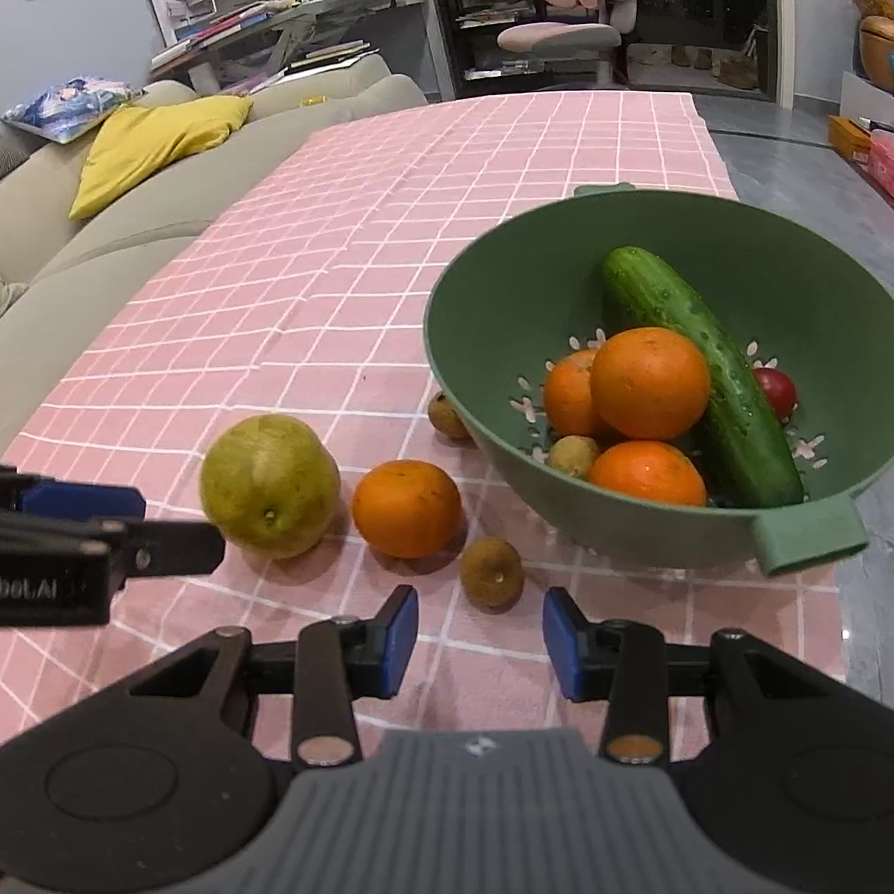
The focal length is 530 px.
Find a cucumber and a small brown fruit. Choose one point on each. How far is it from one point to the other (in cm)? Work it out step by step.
Cucumber: at (735, 393), depth ≈ 19.2 cm
Small brown fruit: at (492, 572), depth ≈ 19.2 cm
Gap across the image ≈ 11.9 cm
Depth gap = 19.2 - 19.2 = 0.0 cm
Total distance = sqrt(gap across the image^2 + depth gap^2) = sqrt(11.9^2 + 0.0^2) = 11.9 cm
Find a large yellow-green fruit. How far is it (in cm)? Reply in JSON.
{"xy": [270, 486], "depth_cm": 19.1}
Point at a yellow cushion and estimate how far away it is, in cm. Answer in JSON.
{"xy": [152, 148], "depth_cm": 87.9}
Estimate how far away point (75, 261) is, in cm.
69.4
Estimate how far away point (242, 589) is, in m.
0.226
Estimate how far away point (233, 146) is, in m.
0.843
